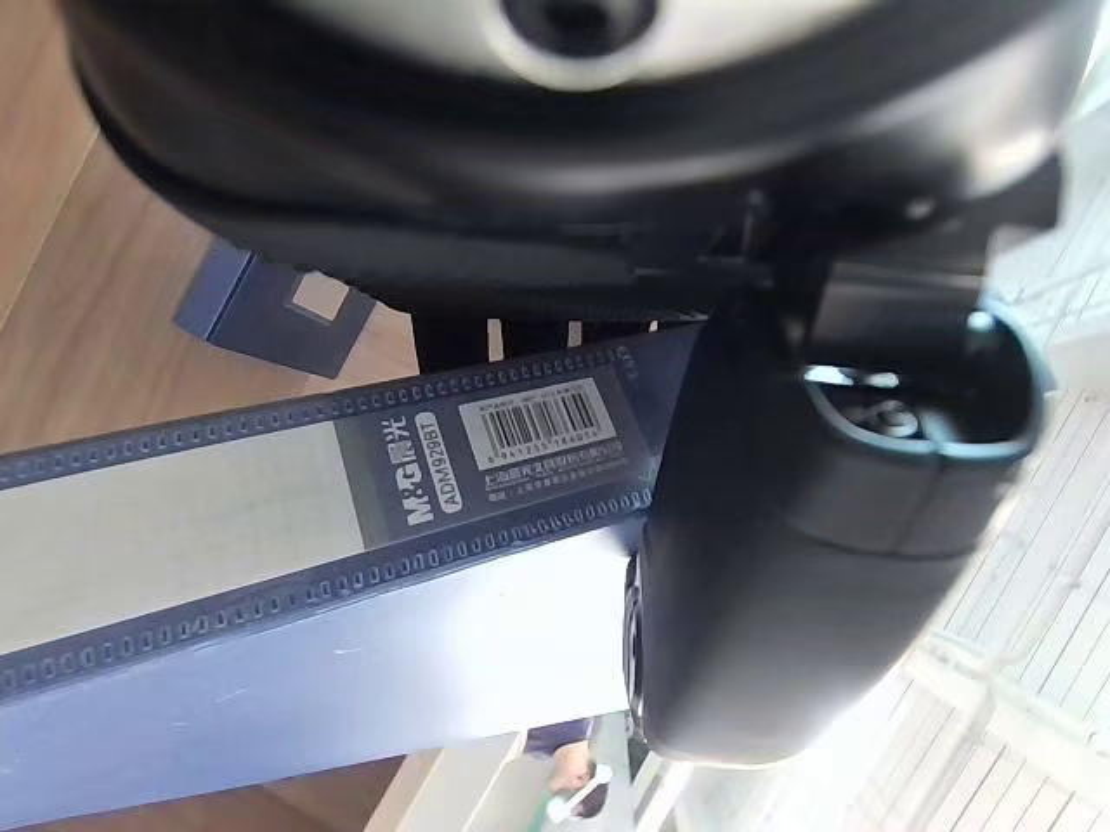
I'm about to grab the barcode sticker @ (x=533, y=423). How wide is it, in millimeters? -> Approximately 12 millimeters
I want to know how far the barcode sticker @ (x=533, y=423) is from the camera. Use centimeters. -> Approximately 8.6 centimeters
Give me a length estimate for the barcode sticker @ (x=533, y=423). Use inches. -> Approximately 0.9 inches
